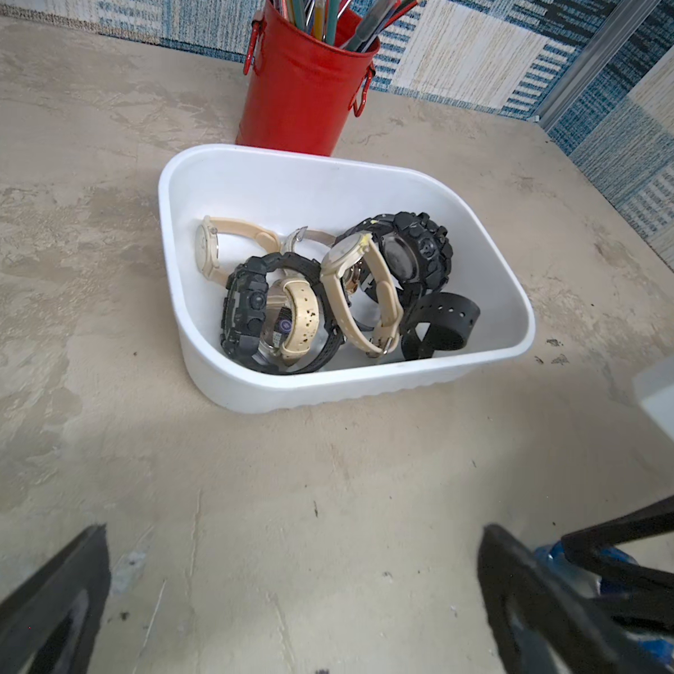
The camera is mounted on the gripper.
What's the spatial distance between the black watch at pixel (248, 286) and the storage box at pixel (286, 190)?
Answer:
The real-world distance between the black watch at pixel (248, 286) and the storage box at pixel (286, 190) is approximately 10.2 centimeters.
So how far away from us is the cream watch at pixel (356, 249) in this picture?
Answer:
The camera is separated from the cream watch at pixel (356, 249) by 22.7 centimeters.
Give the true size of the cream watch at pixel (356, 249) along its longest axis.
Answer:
Measured end to end, the cream watch at pixel (356, 249) is approximately 7.2 centimeters.
